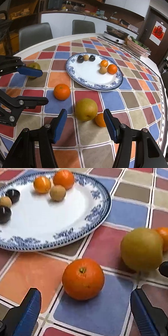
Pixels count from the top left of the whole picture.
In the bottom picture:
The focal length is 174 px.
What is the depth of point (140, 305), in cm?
9.7
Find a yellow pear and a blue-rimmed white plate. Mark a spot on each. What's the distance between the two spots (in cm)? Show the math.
Yellow pear: at (141, 249), depth ≈ 16.4 cm
Blue-rimmed white plate: at (42, 236), depth ≈ 21.7 cm
Gap across the image ≈ 11.1 cm
Depth gap = 21.7 − 16.4 = 5.3 cm
Straight-line distance = √(gap across the image² + depth gap²) = √(11.1² + 5.3²) = 12.3 cm
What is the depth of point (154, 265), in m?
0.169
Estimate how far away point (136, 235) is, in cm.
17.1
